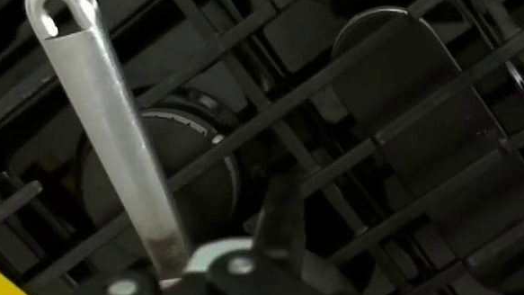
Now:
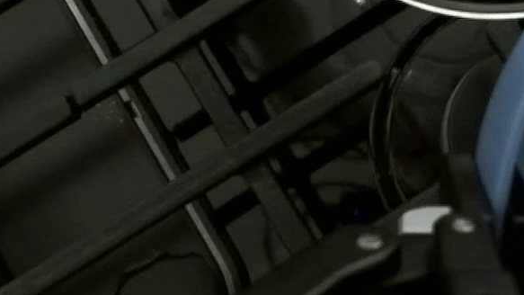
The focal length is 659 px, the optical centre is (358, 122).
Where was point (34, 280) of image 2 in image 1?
[494, 248]
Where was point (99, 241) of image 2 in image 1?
out of view
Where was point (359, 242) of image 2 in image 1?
on the gripper
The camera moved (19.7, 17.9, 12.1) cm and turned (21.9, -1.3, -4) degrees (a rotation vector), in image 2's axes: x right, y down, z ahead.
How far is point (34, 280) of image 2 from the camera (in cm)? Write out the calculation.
In image 1: (494, 248)
Lens distortion: small
Without the rotation = (494, 248) rotated by (-21.9, 1.3, 4) degrees = (514, 559)
Parallax in x = 514 − 34 = 480 px
Pixels from centre = 514 − 358 = 156 px
Depth = (focal length × move right − pixels from centre × move ahead) / parallax = (659 × 19.7 − 156 × 12.1) / 480 = (12982.3 − 1887.6) / 480 = 11094.7 / 480 = 23.1 cm
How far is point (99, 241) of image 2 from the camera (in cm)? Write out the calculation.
In image 1: out of view, so can't triangulate
Estimated depth ≈ 23.3 cm
